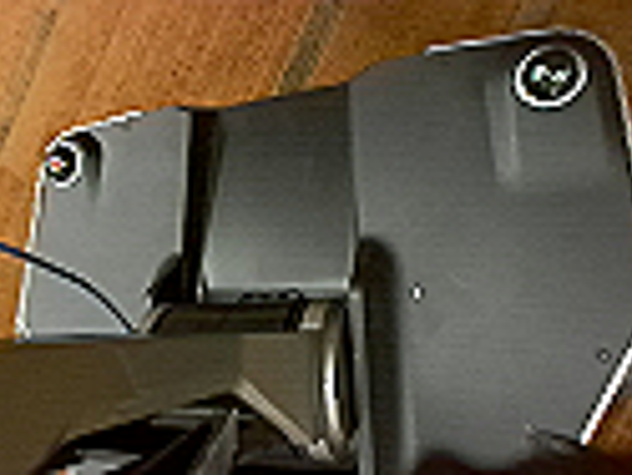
[request] Which of these is closer to the viewer: the spot at (568, 346) or the spot at (235, 93)?
[reply] The spot at (568, 346).
[request] What is the Euclidean distance between the spot at (174, 224) and the spot at (42, 295)? Roughly is fine.
[reply] 8in.
[request] the depth at the spot at (578, 416)? Roughly is fine.
[reply] 14in.
[request] Report the depth value at the spot at (12, 169). Roughly is fine.
[reply] 39in.
